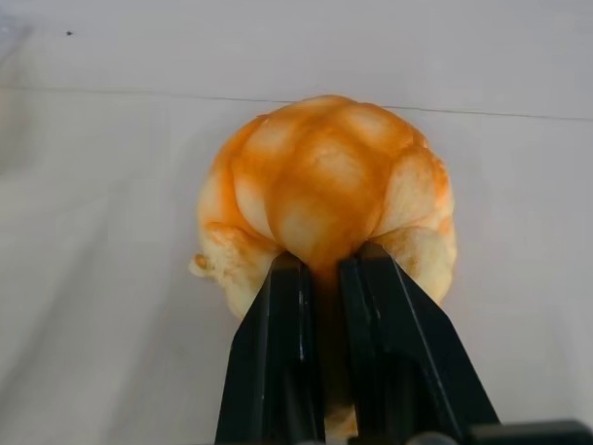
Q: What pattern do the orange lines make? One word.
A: Crisscross
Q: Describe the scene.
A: A dark two-fingered gripper reaches in from the bottom of the view toward a rounded, puffy object colored orange and pale cream. The object sits on a plain white surface with a thin line running across it near the top. Part of something pale and blurry shows at the upper left edge.
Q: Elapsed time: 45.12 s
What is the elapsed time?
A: 45.12 seconds
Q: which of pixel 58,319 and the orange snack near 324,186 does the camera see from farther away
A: pixel 58,319
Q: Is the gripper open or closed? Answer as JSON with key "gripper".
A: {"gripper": "open"}
